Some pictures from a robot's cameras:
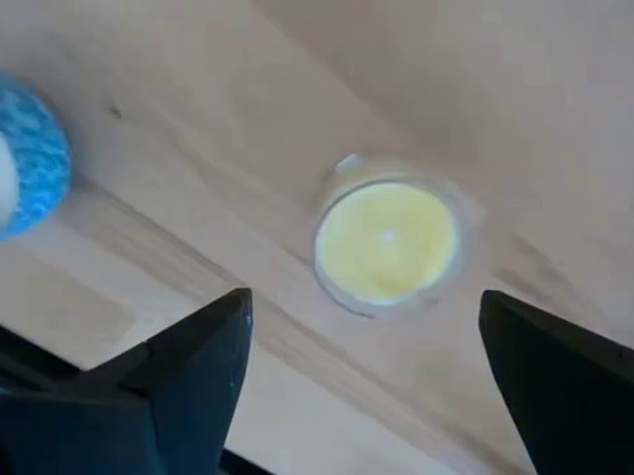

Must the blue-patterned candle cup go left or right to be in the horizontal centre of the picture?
Right.
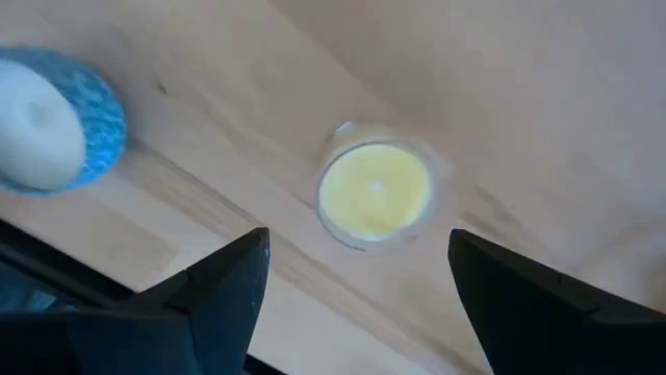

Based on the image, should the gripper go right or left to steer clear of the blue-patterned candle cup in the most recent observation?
Right.
